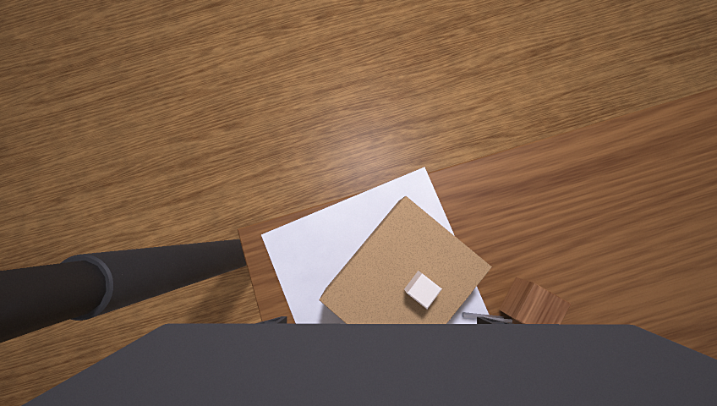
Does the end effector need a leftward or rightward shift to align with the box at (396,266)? right
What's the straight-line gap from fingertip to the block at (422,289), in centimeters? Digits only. 21.3
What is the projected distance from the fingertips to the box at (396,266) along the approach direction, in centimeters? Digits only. 23.1
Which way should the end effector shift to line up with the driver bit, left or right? right
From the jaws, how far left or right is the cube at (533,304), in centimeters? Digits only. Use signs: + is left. -20.8
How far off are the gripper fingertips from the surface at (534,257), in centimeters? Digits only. 39.0
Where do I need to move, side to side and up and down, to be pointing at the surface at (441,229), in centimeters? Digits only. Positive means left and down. -8.7, -3.1
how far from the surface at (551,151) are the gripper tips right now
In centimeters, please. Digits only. 43.9
